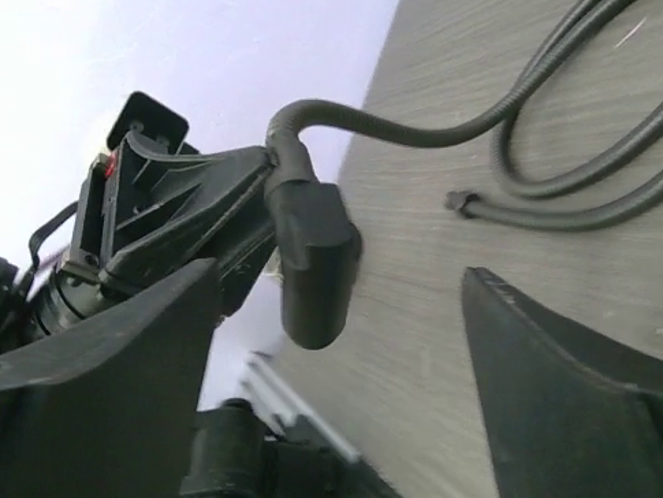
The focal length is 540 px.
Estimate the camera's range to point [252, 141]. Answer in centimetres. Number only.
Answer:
74.5
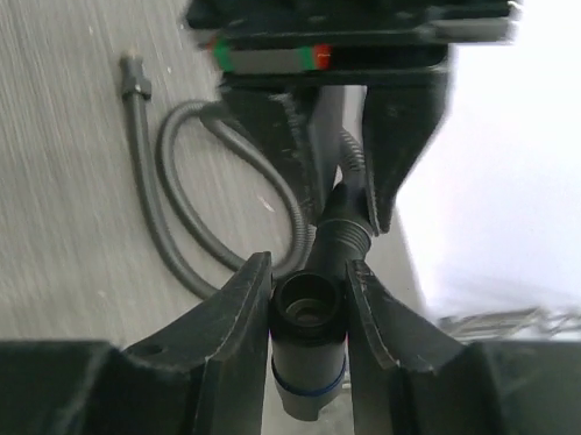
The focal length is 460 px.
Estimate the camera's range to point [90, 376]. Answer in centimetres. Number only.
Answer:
3.6
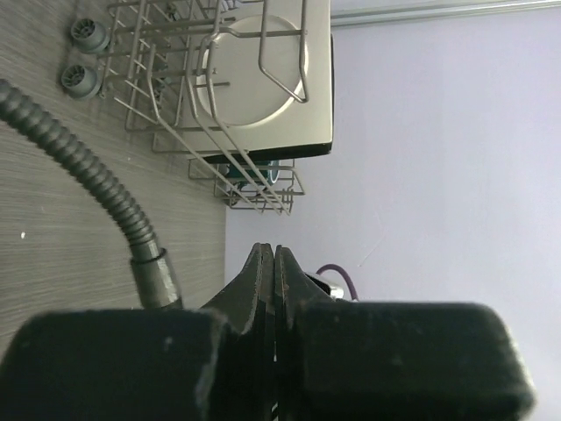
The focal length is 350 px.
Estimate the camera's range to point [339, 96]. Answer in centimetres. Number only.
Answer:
80.9
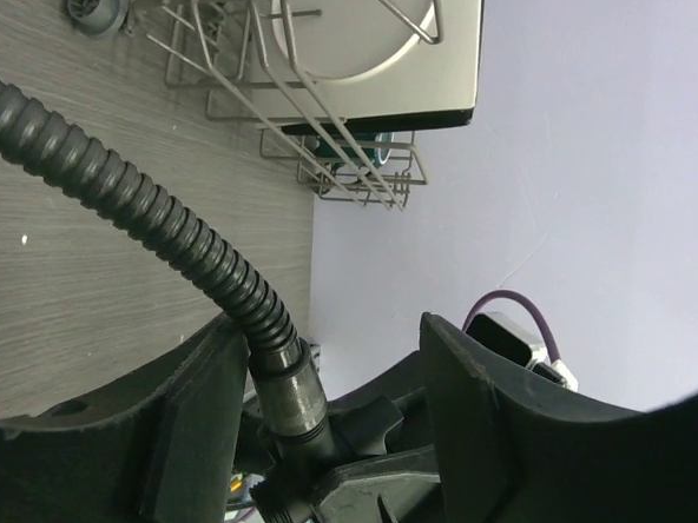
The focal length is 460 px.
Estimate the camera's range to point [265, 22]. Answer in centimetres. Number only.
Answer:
41.9
